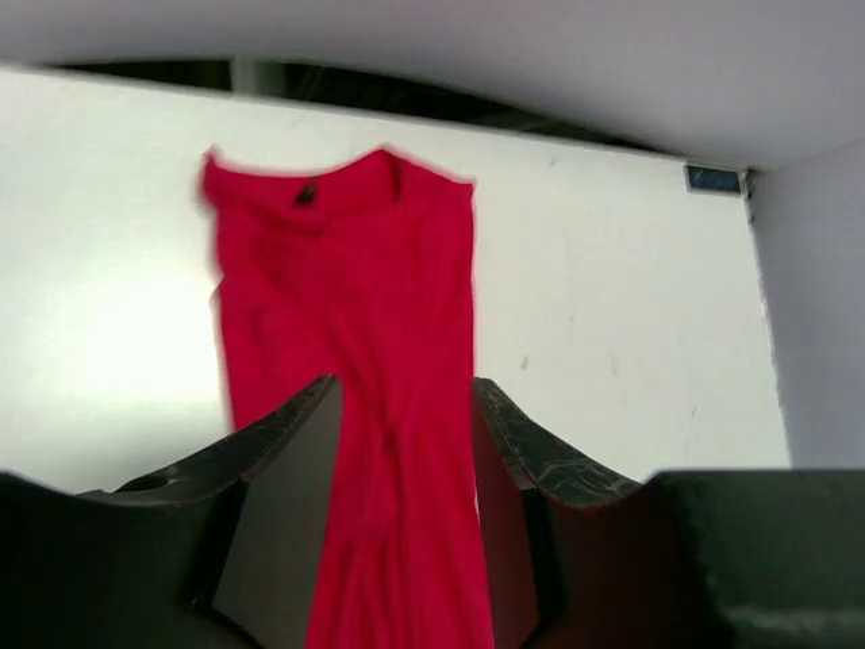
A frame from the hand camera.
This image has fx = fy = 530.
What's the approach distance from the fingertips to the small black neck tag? 9.6 in
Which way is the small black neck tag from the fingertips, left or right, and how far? left: 3.2 in
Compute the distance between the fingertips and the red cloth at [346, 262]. 10.2 in
